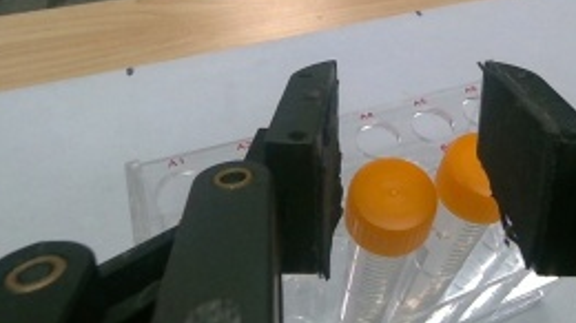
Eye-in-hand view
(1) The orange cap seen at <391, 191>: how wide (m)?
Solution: 0.020 m
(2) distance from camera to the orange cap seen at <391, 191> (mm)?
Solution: 108 mm
